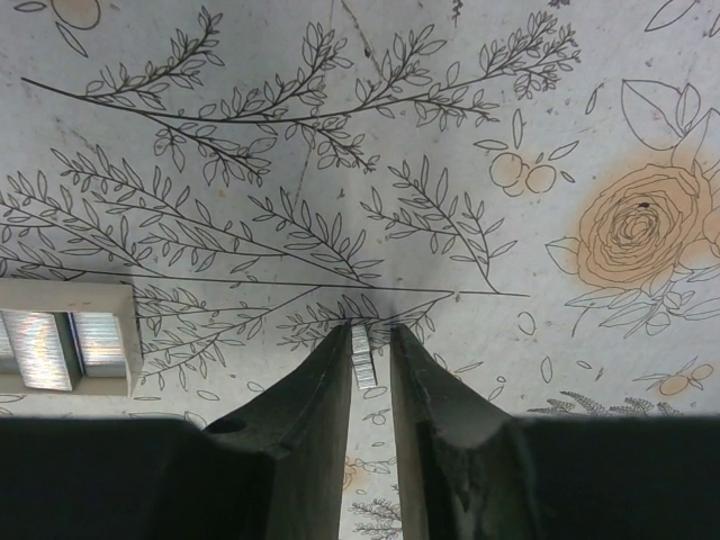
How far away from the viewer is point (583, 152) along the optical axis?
0.411 feet

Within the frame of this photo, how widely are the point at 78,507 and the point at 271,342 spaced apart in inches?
4.70

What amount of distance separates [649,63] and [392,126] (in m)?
0.064

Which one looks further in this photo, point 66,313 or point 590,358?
point 590,358

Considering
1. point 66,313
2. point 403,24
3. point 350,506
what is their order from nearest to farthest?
point 403,24 → point 66,313 → point 350,506

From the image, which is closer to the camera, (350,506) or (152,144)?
(152,144)

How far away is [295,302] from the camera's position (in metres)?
0.142

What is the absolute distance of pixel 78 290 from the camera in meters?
0.127

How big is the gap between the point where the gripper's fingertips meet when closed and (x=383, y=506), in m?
0.096

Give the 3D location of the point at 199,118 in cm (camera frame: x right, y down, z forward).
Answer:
(-3.6, -3.4, 11.2)

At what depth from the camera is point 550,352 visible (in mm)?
164

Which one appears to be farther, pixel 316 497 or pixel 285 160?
pixel 285 160

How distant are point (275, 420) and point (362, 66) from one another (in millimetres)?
78

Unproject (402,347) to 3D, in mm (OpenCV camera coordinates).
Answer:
(10, 19, 119)

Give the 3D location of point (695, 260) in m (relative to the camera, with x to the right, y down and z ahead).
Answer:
(0.105, -0.003, 0.149)

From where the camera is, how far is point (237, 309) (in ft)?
0.463

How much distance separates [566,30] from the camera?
109mm

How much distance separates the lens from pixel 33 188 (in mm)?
117

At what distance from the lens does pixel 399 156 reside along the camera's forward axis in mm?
121

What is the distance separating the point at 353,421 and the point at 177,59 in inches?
4.90

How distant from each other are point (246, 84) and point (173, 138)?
0.021 metres

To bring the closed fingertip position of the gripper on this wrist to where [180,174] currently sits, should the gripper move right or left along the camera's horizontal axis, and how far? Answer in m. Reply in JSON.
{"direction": "left", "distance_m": 0.046}

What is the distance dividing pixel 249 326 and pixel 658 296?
0.429 feet

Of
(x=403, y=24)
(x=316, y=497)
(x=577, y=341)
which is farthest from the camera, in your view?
(x=577, y=341)

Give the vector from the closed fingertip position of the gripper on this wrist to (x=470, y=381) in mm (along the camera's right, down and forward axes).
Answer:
(35, 19, 18)

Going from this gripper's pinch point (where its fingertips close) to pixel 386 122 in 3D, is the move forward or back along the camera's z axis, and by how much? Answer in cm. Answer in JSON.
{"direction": "back", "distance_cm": 3.3}

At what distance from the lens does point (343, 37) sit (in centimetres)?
10.6
